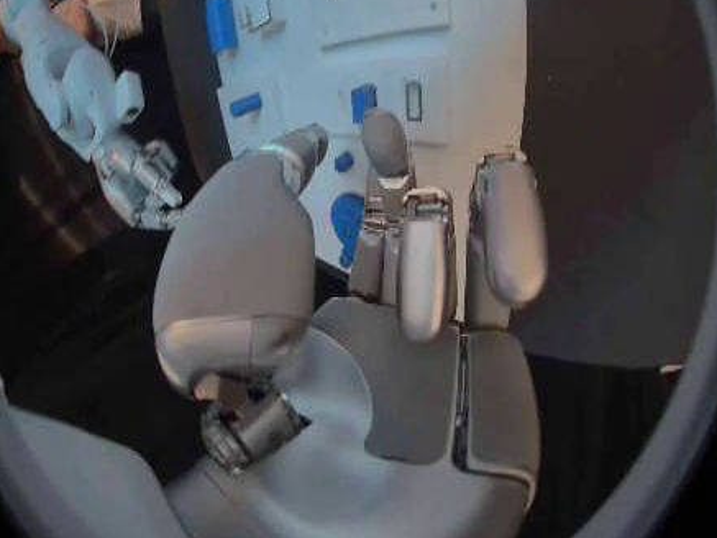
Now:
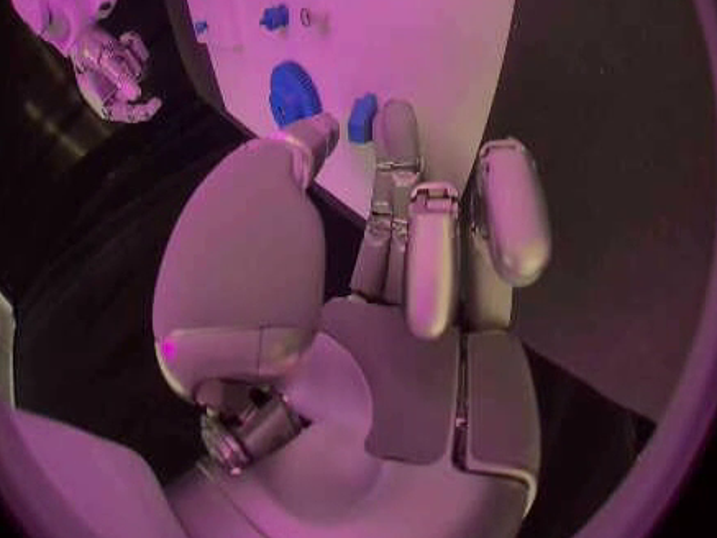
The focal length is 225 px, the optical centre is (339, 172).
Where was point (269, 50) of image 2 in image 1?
[332, 184]
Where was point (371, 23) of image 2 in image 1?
[427, 174]
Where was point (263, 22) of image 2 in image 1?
[335, 168]
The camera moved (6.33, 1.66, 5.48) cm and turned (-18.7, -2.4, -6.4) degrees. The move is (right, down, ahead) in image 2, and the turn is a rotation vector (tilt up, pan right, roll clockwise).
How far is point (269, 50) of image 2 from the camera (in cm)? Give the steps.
Match in image 1: (332, 184)
Lens distortion: too large to triangulate
Estimated depth ≈ 18.6 cm
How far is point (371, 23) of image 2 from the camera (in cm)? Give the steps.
Match in image 1: (427, 174)
Lens distortion: too large to triangulate
Estimated depth ≈ 10.7 cm
